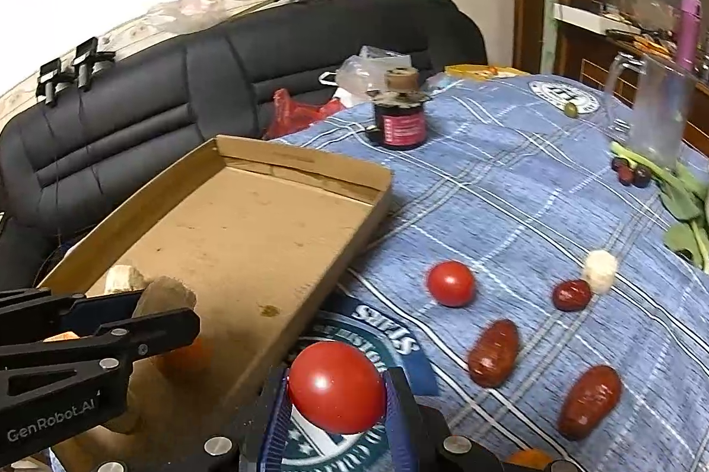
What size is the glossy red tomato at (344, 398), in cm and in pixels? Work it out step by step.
True size: about 3.3 cm
Edges: (301, 351), (372, 427)
Apparent size = sqrt((372 - 301)^2 + (427 - 351)^2) = 104 px
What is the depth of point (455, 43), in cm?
106.0
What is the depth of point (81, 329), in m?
0.148
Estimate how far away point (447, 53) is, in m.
1.070
